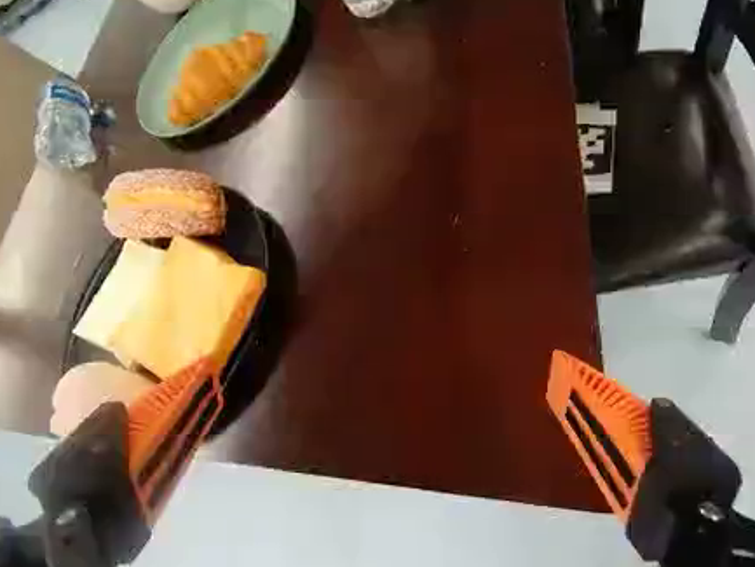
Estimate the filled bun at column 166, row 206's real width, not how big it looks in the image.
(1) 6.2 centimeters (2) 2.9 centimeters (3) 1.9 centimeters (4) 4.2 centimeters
(1)
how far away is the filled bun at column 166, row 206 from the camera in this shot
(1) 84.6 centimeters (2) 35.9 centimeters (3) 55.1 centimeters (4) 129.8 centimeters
(2)
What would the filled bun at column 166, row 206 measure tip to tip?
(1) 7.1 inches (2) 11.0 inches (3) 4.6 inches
(3)
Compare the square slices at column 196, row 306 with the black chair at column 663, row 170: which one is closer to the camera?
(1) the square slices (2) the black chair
(1)
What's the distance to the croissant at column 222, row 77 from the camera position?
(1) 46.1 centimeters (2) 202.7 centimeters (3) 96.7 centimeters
(1)
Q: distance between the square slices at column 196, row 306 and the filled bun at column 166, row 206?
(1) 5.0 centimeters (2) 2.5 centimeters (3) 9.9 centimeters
(3)
